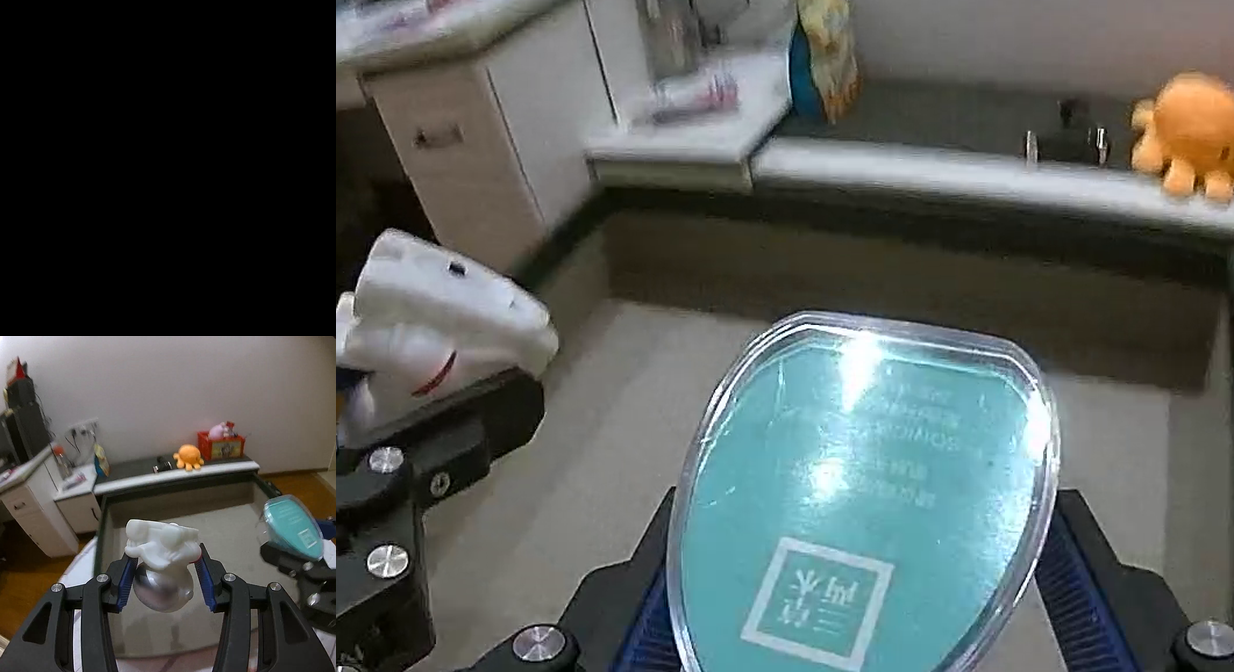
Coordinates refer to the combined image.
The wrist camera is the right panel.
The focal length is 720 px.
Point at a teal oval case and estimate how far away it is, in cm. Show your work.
Position in the image: (871, 528)
Endpoints: (672, 513), (1034, 577)
Span in pixels = sqrt((1034 - 672)^2 + (577 - 513)^2) = 368 px
Physical span: about 4.9 cm
Distance = focal length * physical span / span in pixels = 720 * 4.9 / 368 = 9.6 cm
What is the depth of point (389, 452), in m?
0.104
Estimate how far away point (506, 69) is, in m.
0.886
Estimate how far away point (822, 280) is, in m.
0.301
